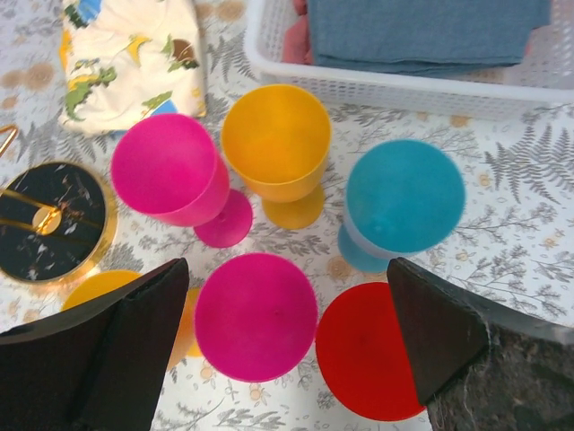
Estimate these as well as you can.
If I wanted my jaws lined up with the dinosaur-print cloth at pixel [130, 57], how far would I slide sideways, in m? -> Just about 0.201 meters left.
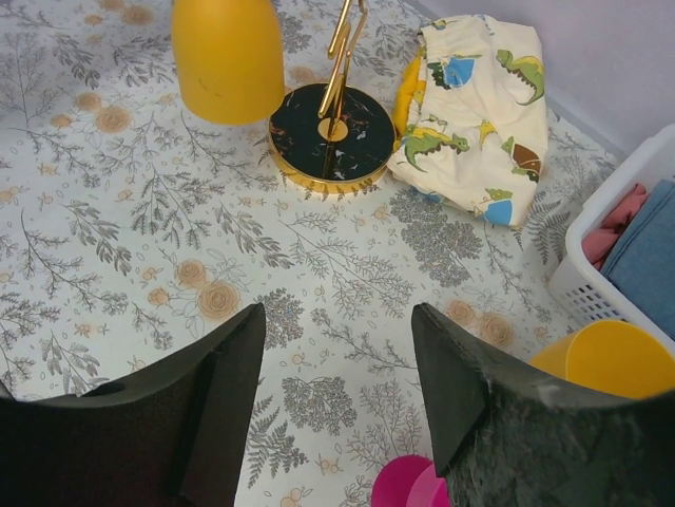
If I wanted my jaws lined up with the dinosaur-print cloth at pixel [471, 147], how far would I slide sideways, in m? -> Just about 0.149 meters right.
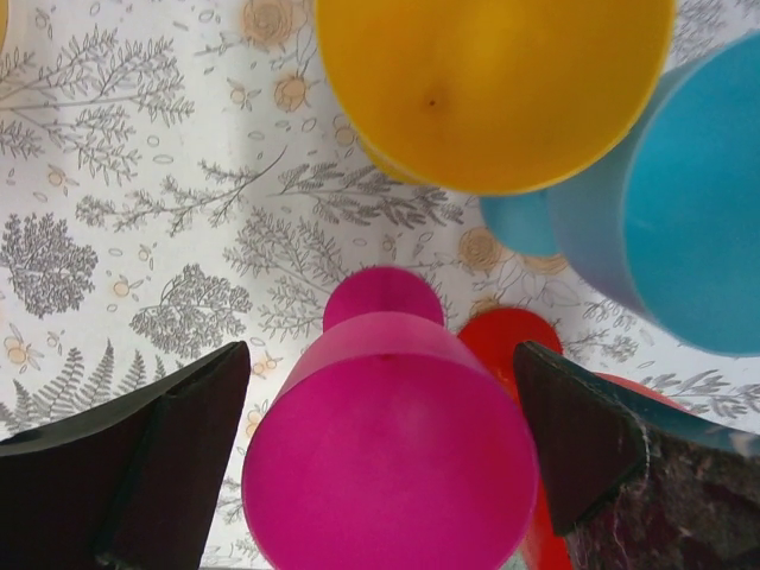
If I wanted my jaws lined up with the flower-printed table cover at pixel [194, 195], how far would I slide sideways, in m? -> Just about 0.111 meters left.
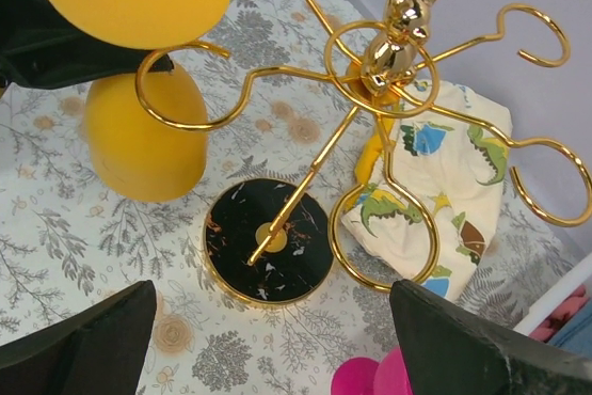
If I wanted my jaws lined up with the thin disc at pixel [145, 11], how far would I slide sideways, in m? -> Just about 0.051 meters left.
